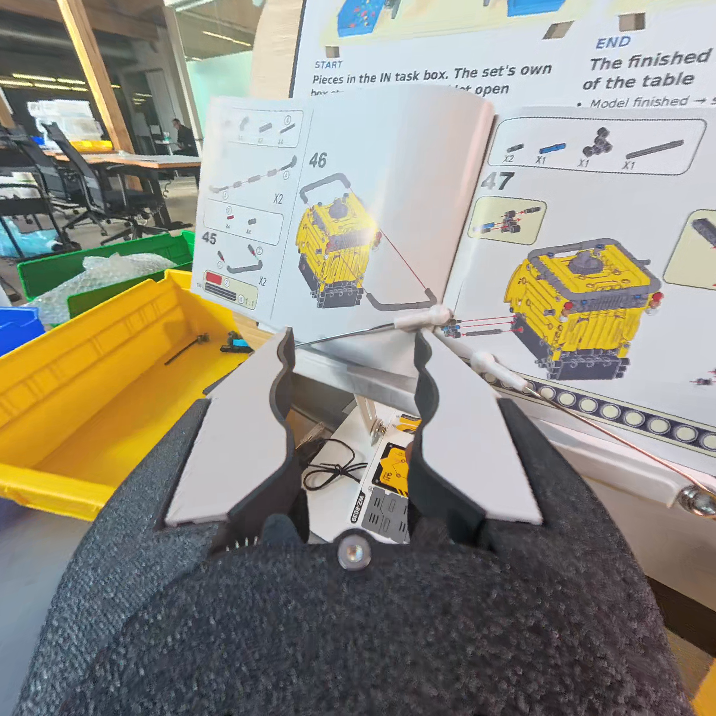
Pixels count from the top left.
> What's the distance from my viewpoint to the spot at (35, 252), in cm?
164
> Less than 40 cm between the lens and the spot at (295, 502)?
Yes
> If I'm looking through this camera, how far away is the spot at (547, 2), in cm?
12
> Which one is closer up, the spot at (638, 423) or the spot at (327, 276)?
spot at (638, 423)
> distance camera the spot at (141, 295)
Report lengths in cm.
39
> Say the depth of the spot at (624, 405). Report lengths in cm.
12
